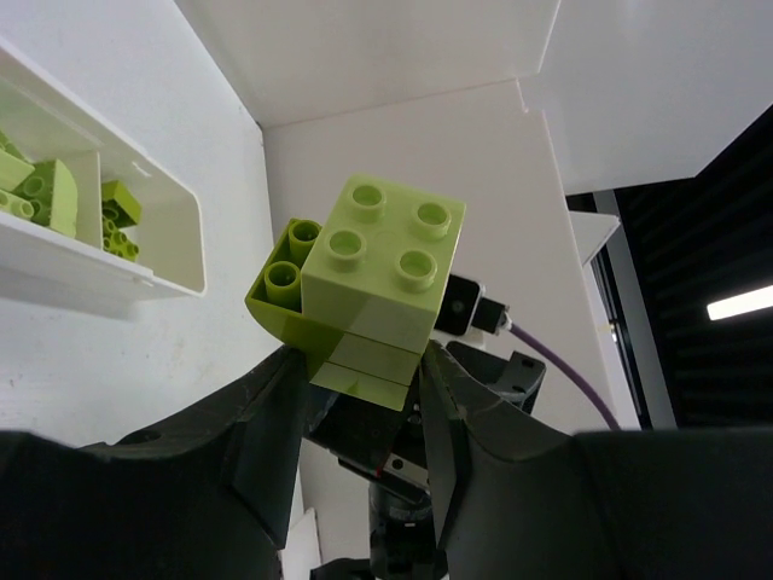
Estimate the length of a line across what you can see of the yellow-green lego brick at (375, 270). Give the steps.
Actual size ~ 3.9 cm
Endpoints: (357, 333), (400, 185)
Apparent size = sqrt((400 - 357)**2 + (333 - 185)**2) = 154 px
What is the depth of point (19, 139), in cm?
29.1
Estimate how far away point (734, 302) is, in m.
2.69
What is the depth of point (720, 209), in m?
2.80
